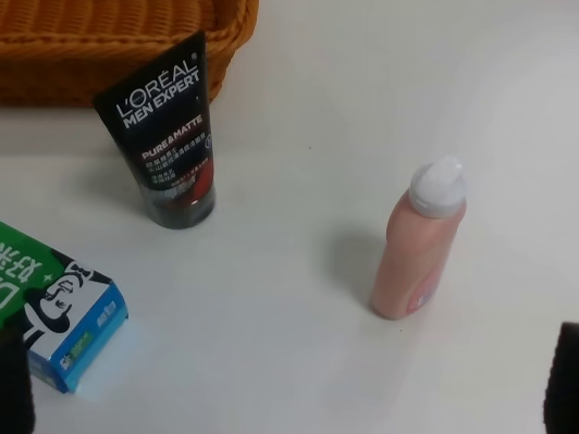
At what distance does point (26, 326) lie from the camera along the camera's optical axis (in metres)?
0.36

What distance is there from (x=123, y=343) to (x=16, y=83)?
0.21m

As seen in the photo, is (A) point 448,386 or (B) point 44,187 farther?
(B) point 44,187

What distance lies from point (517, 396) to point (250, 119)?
27.4 centimetres

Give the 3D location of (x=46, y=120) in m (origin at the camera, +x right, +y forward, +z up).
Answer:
(-0.189, 0.509, 0.075)

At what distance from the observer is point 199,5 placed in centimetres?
56.9

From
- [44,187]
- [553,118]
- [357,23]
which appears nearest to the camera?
[44,187]

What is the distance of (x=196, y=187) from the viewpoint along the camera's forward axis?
0.43 meters

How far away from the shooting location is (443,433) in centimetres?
37.3

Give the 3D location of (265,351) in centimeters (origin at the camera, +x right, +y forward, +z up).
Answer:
(-1.5, 40.0, -8.2)

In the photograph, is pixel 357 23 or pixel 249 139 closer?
pixel 249 139

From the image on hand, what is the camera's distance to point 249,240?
1.464 ft

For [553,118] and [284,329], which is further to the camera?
[553,118]

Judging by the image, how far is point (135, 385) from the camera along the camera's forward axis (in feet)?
1.27

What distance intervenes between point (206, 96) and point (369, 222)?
14.4 centimetres

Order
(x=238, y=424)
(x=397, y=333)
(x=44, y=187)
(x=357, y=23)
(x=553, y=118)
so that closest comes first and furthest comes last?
(x=238, y=424) < (x=397, y=333) < (x=44, y=187) < (x=553, y=118) < (x=357, y=23)

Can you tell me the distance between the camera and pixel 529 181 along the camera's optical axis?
0.48 meters

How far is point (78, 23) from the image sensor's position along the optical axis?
1.825 ft

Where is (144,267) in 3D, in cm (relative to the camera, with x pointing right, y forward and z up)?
(-9.6, 43.4, -3.3)

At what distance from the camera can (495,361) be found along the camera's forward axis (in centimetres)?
39.8

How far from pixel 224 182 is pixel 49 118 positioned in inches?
6.04

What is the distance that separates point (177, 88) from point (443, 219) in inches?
6.56

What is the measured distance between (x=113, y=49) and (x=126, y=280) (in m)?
0.15
